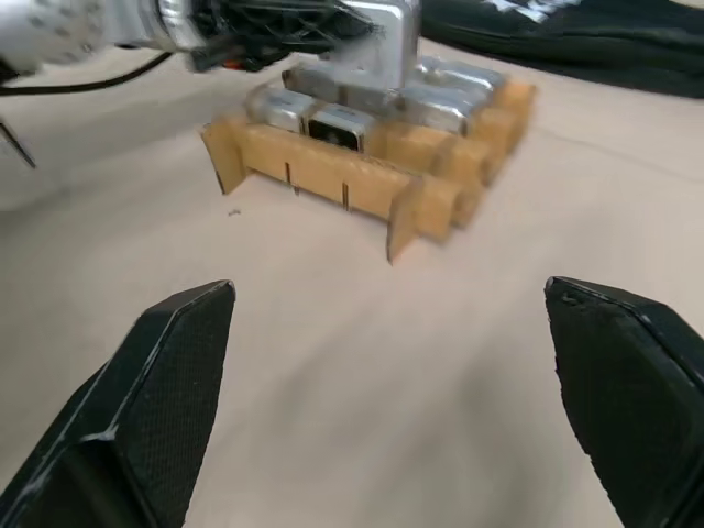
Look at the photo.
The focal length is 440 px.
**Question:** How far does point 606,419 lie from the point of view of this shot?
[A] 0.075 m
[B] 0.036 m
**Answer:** A

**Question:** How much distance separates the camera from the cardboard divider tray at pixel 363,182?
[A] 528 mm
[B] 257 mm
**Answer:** B

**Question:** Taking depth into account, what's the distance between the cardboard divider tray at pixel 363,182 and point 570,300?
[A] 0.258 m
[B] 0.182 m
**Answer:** B

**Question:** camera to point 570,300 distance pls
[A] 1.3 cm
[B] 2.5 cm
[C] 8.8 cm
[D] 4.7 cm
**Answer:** C

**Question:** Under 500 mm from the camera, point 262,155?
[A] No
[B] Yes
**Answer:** B

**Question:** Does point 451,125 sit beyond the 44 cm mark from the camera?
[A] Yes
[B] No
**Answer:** B

